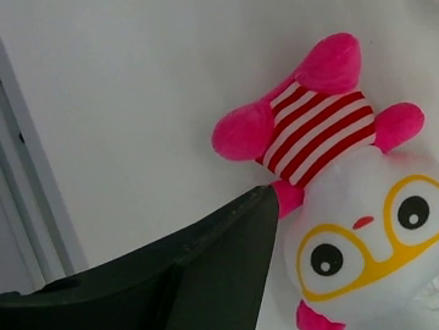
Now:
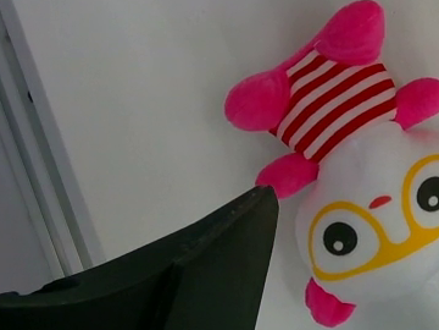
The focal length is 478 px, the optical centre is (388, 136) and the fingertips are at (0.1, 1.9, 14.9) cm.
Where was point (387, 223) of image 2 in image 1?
[370, 243]
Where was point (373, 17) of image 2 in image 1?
[349, 49]
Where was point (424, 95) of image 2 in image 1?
[401, 120]
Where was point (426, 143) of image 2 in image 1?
[405, 164]
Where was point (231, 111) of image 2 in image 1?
[218, 143]
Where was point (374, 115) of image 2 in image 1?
[355, 140]
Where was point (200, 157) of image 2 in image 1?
[189, 187]
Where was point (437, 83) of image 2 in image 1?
[412, 108]
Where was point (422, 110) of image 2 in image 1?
[400, 134]
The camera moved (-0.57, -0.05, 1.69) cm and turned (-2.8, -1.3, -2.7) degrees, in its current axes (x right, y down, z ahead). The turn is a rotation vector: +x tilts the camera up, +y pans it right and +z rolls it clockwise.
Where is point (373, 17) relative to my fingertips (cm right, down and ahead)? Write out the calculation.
In image 1: (349, 49)
Lens distortion: small
Corrected for the turn = (349, 49) rotated by (2.8, 1.3, 2.7) degrees = (364, 23)
Disparity in x = 364 − 373 = -9 px, too small to triangulate
Estimated depth ≈ 28.1 cm
Right of the camera = (x − centre x) × depth / focal length = (373 − 388) × 28.1 / 478 = -0.9 cm
Down from the camera = (y − centre y) × depth / focal length = (17 − 136) × 28.1 / 478 = -7.0 cm
Offset = (right, down, depth) − fingertips = (-0.9, -7.0, 28.1) − (0.1, 1.9, 14.9) = (-1.0, -8.9, 13.2) cm
Between the fingers? no
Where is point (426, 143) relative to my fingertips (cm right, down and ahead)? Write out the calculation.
In image 1: (405, 164)
Lens distortion: small, but the shift is too small to rely on once the turn is undone
Estimated depth ≈ 29.3 cm
Right of the camera = (x − centre x) × depth / focal length = (426 − 388) × 29.3 / 478 = 2.3 cm
Down from the camera = (y − centre y) × depth / focal length = (143 − 136) × 29.3 / 478 = 0.4 cm
Offset = (right, down, depth) − fingertips = (2.3, 0.4, 29.3) − (0.1, 1.9, 14.9) = (2.2, -1.5, 14.4) cm
Between the fingers? no
